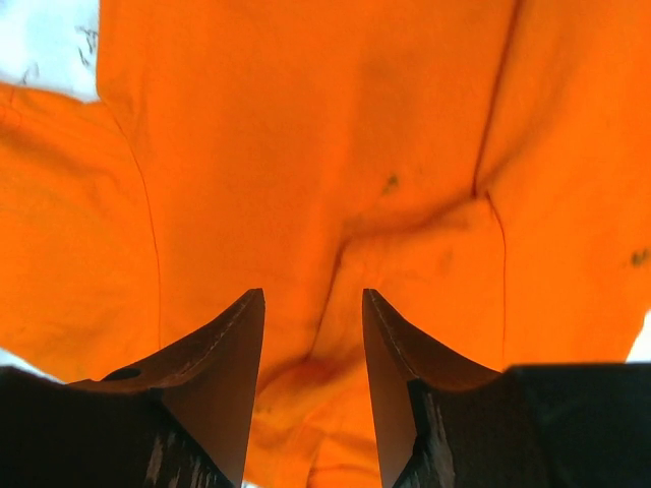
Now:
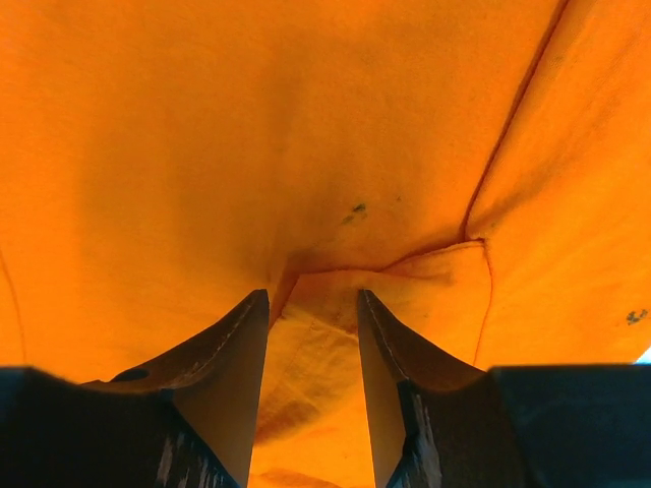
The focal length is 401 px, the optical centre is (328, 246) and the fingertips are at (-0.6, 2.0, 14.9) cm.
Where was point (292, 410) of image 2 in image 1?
[352, 354]
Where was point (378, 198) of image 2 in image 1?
[406, 172]
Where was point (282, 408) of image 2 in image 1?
[347, 352]
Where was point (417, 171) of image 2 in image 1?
[431, 148]
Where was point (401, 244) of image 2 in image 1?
[426, 207]
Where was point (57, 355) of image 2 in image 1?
[180, 313]
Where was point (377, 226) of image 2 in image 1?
[407, 193]
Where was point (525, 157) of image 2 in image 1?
[508, 126]
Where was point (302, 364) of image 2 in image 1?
[358, 311]
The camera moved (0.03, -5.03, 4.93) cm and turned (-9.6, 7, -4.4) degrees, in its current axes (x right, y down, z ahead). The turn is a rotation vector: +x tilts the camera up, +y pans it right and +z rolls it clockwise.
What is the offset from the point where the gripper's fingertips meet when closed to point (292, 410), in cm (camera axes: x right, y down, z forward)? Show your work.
Same point in image 1: (352, 354)
Lens distortion: small
Corrected for the turn = (352, 354) rotated by (9.6, -7, 4.4) degrees = (297, 284)
Disparity in y = 284 - 410 = -126 px
Pixels from centre = 284 - 246 = 38 px
Depth = (focal length × move down - pixels from centre × move ahead) / disparity = (401 × (-5.03) - 38 × 4.93) / (-126) = (-2017.03 - 187.34) / (-126) = -2204.37 / (-126) = 17.5 cm
Right of the camera = (x - centre x) × depth / focal length = (292 - 328) × 17.5 / 401 = -1.6 cm
Down from the camera = (y - centre y) × depth / focal length = (410 - 246) × 17.5 / 401 = 7.2 cm
From the fingertips = (right, down, depth) - fingertips = (-1.6, 7.2, 17.5) - (-0.6, 2.0, 14.9) = (-1.0, 5.2, 2.6) cm
Would the fingertips close on that exact spot? no
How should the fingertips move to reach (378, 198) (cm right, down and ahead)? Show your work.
Same point in image 1: (406, 172)
Lens distortion: small
Corrected for the turn = (406, 172) rotated by (9.6, -7, 4.4) degrees = (367, 106)
Disparity in y = 106 - 198 = -92 px
Pixels from centre = 106 - 246 = -140 px
Depth = (focal length × move down - pixels from centre × move ahead) / disparity = (401 × (-5.03) - (-140) × 4.93) / (-92) = (-2017.03 - (-690.2)) / (-92) = -1326.83 / (-92) = 14.4 cm
Right of the camera = (x - centre x) × depth / focal length = (378 - 328) × 14.4 / 401 = 1.8 cm
Down from the camera = (y - centre y) × depth / focal length = (198 - 246) × 14.4 / 401 = -1.7 cm
From the fingertips = (right, down, depth) - fingertips = (1.8, -1.7, 14.4) - (-0.6, 2.0, 14.9) = (2.4, -3.7, -0.5) cm
Would the fingertips close on that exact spot? no
